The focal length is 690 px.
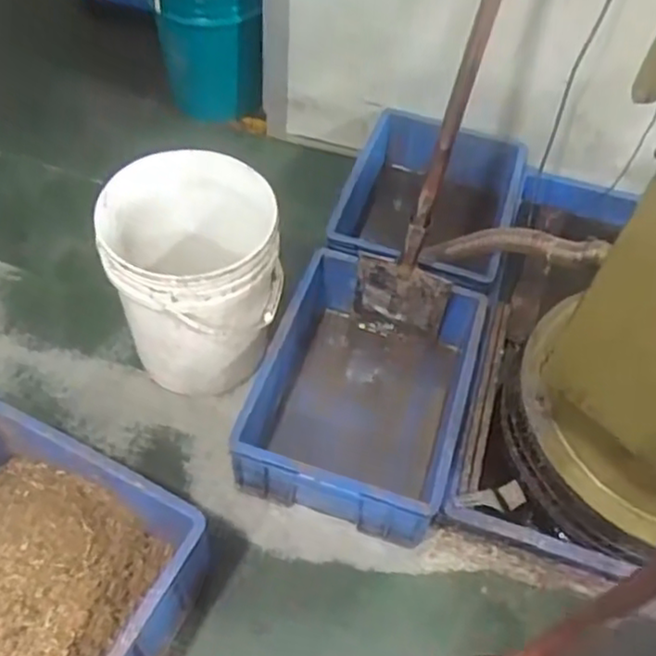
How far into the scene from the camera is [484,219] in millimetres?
1803

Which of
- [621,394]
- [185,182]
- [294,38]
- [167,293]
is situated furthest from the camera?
[294,38]

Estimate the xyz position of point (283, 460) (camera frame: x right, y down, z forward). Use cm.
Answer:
(-7.2, 21.3, 110.5)

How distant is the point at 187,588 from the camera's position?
1.047m

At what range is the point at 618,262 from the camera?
757 millimetres

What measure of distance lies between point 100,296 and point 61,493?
461 millimetres

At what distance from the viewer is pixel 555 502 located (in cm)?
116.0

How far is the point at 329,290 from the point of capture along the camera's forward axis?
145.0 centimetres

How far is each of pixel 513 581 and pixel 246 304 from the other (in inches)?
26.02

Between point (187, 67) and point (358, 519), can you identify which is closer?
point (358, 519)

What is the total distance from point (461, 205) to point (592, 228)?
323 millimetres

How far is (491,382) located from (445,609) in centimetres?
42.8

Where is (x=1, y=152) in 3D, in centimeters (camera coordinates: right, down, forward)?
(-78.2, -42.0, 164.9)

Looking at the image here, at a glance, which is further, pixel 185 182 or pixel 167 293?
pixel 185 182

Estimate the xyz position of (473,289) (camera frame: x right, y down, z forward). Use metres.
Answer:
(0.289, -0.077, 1.372)

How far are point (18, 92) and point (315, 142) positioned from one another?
0.757m

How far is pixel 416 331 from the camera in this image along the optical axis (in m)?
1.439

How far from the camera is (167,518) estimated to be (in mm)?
1030

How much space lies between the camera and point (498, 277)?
1380 millimetres

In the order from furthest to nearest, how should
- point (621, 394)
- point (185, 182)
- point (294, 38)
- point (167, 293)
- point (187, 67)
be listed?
point (187, 67), point (294, 38), point (185, 182), point (167, 293), point (621, 394)

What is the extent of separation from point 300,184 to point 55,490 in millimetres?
983

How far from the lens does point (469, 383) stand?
132.3 centimetres

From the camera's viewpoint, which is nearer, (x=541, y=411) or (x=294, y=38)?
(x=541, y=411)
